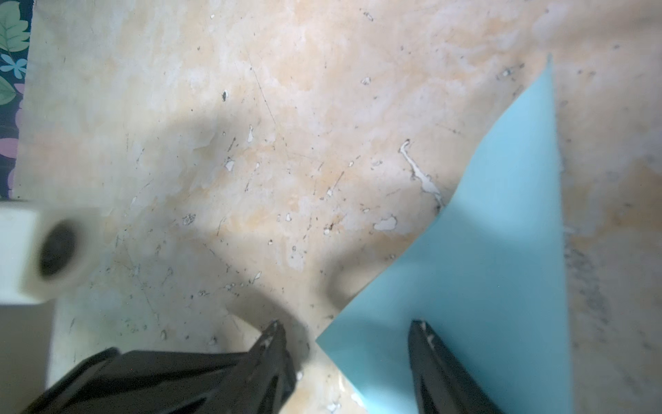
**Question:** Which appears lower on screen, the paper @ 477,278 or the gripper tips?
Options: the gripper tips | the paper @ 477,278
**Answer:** the gripper tips

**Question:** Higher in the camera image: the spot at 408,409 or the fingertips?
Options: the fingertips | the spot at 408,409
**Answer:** the fingertips

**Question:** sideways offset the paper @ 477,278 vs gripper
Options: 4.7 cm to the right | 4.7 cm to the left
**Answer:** 4.7 cm to the right

